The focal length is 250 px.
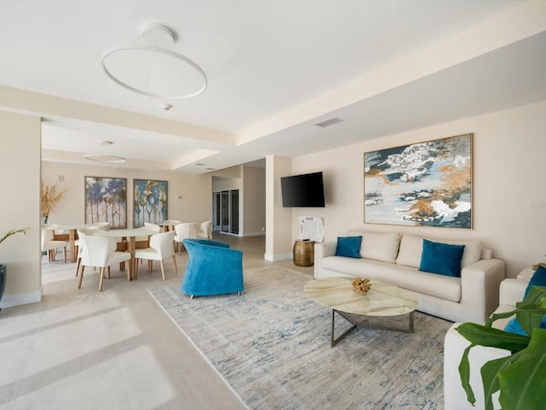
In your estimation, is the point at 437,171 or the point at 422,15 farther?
the point at 437,171

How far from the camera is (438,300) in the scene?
2.96 metres

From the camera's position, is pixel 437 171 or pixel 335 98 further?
pixel 437 171

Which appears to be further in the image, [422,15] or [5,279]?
[5,279]

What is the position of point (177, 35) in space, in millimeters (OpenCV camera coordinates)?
(-788, -1385, 1981)

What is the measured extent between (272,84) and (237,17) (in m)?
1.01

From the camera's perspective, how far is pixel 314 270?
15.2 ft

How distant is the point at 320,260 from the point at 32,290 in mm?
4090

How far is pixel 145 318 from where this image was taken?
280 cm

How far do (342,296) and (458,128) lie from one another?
293cm

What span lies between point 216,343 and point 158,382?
2.00 ft

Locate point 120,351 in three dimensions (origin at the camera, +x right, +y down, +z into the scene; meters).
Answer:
(-1.37, 1.31, 2.15)

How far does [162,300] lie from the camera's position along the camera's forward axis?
131 inches

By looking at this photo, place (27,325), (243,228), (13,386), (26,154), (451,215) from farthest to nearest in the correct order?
(243,228)
(451,215)
(26,154)
(27,325)
(13,386)

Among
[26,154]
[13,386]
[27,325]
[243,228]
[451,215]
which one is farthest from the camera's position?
[243,228]

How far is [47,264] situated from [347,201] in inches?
253

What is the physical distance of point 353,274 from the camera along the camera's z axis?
3.74 meters

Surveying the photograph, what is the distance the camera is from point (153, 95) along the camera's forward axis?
223cm

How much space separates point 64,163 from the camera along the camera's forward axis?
6682mm

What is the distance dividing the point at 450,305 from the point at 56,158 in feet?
27.7

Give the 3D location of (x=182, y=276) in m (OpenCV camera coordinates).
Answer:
(-1.67, 1.31, 4.48)

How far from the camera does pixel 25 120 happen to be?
300 centimetres

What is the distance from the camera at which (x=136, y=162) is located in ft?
24.0
